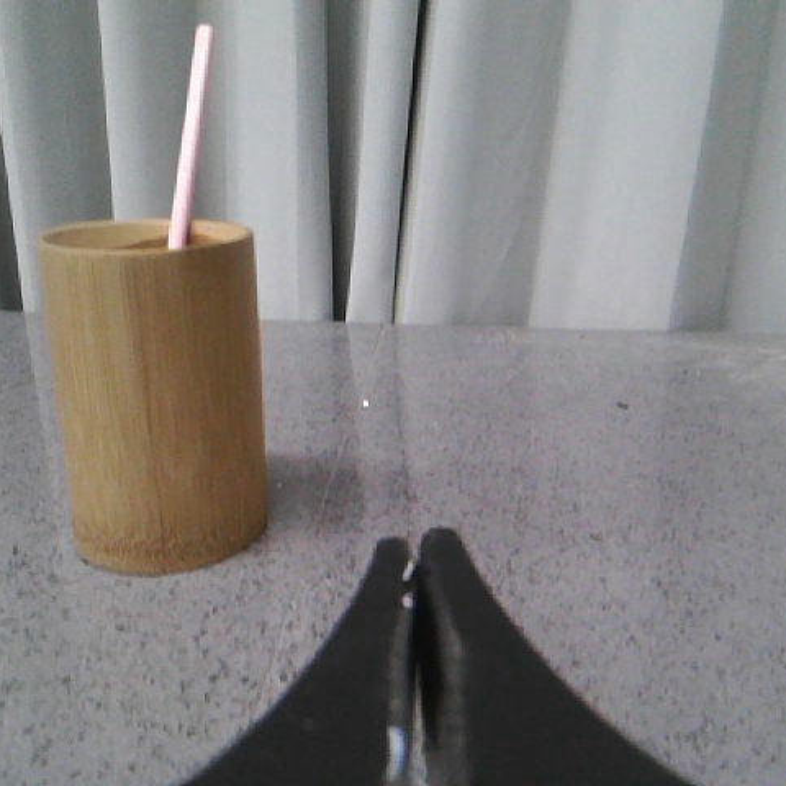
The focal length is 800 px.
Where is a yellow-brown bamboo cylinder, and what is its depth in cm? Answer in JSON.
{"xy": [149, 323], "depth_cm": 28.1}
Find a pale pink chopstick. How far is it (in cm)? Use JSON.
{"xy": [205, 33], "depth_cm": 35.5}
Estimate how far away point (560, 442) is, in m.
0.451
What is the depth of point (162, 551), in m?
0.312
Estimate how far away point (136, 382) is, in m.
0.287
